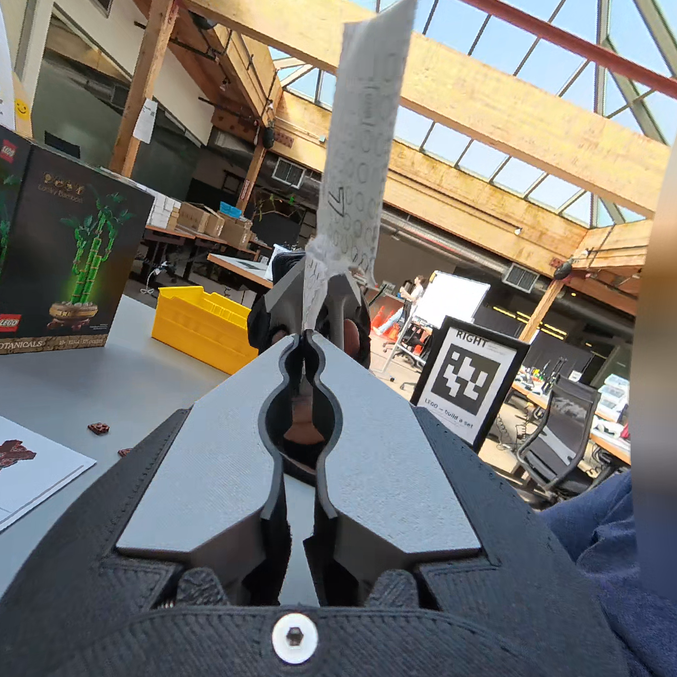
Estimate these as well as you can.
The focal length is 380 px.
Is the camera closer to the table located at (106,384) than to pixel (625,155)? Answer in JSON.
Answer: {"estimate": true}
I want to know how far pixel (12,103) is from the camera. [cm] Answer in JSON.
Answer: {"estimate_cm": 50}
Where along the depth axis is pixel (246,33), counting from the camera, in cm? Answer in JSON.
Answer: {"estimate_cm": 434}
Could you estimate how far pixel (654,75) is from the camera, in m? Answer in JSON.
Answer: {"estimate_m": 4.22}
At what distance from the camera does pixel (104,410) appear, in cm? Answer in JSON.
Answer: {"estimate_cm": 45}
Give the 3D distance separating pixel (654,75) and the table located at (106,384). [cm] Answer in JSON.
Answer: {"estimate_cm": 558}
